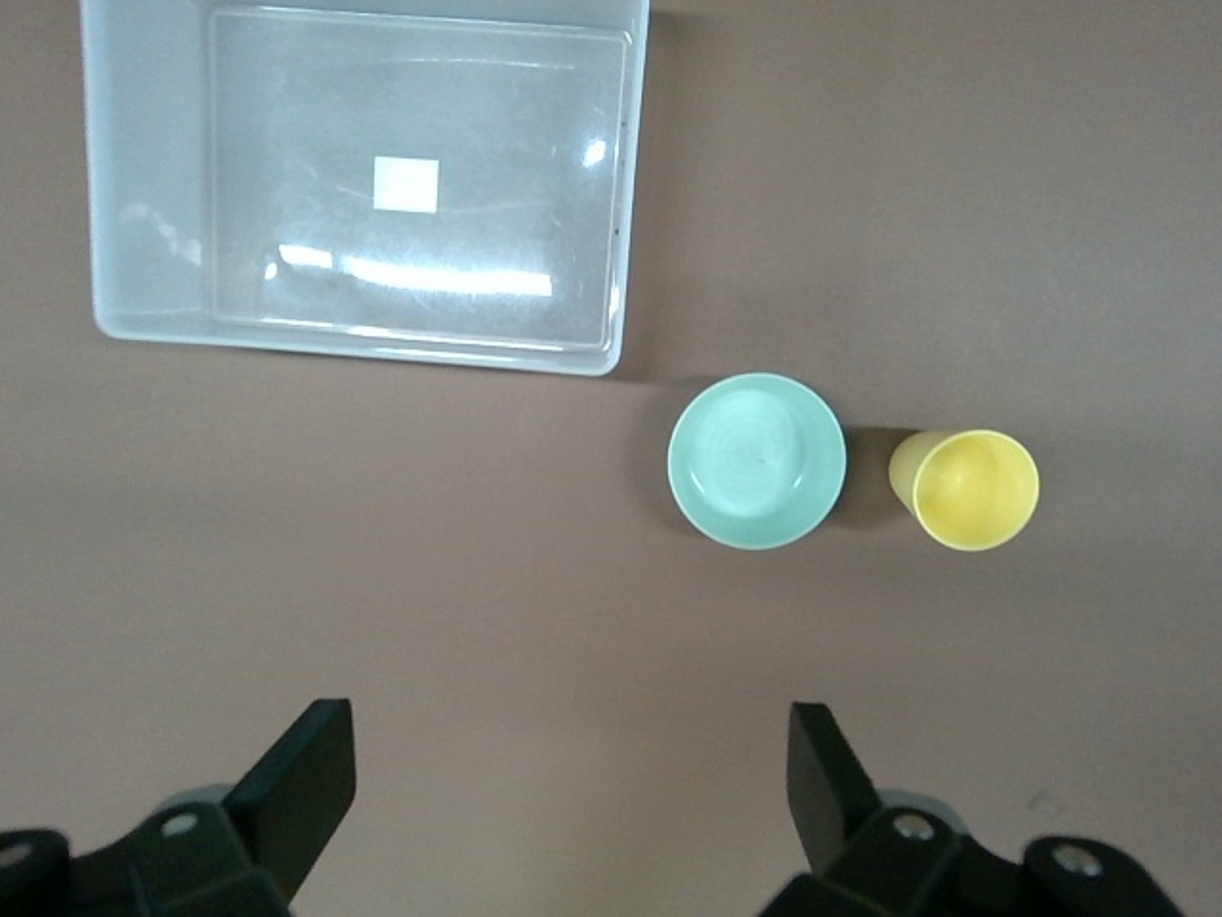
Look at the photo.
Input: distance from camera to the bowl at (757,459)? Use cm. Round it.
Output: I'd say 54 centimetres.
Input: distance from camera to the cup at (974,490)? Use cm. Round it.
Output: I'd say 51 centimetres.
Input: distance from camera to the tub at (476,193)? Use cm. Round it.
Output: I'd say 52 centimetres.
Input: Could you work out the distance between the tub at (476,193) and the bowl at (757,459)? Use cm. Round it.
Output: Best guess: 28 centimetres.
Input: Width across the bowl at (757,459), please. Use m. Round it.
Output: The bowl at (757,459): about 0.12 metres.
